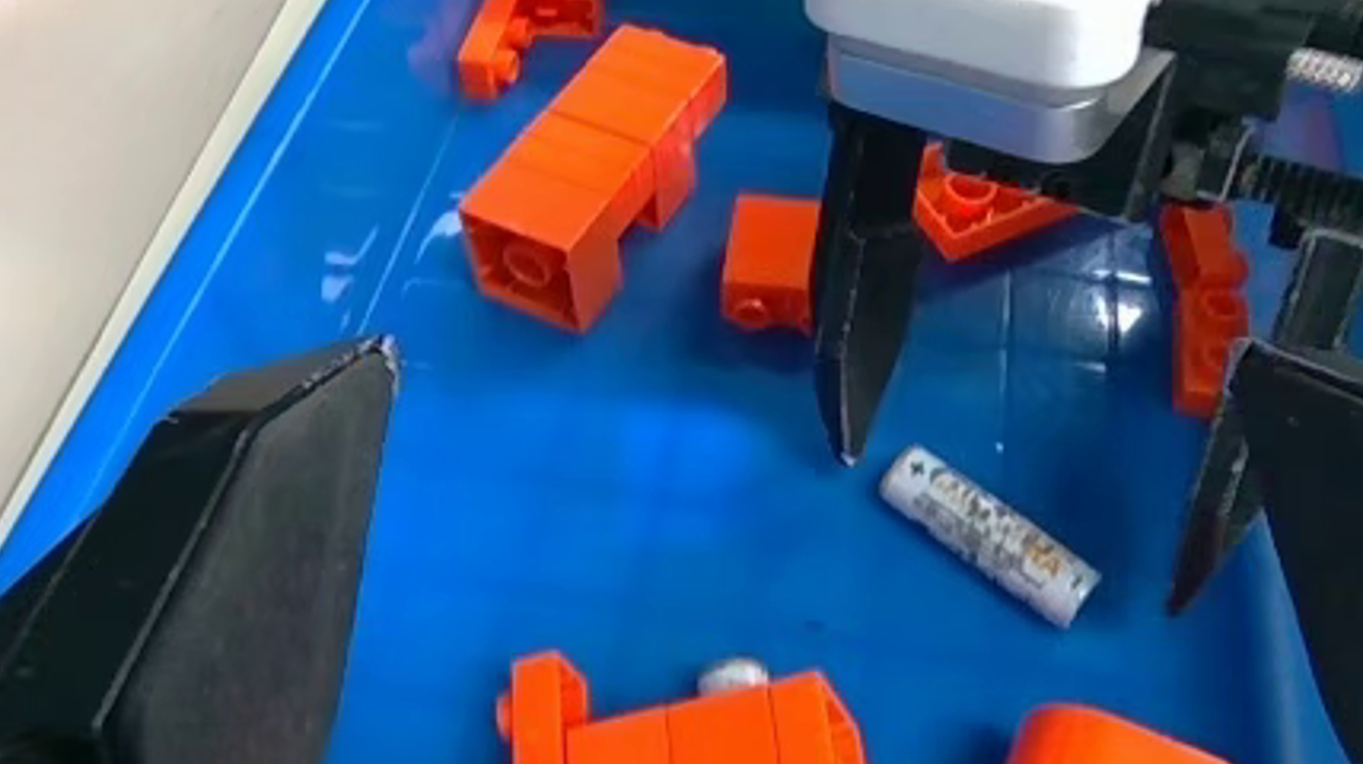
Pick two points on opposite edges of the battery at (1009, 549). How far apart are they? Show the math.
True size ≈ 4.2 cm
Endpoints: (894, 468), (1081, 600)
Size in the image = √((1081 - 894)² + (600 - 468)²) = 229 px
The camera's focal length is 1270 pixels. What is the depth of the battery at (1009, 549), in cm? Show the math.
Depth = focal length · true size / size in the image = 1270 · 4.2 / 229 = 23.3 cm
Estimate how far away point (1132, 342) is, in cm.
27.6
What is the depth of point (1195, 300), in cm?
27.3
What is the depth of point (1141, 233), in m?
0.296
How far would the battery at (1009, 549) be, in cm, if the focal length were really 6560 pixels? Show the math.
Depth = focal length · true size / size in the image = 6560 · 4.2 / 229 = 120.3 cm
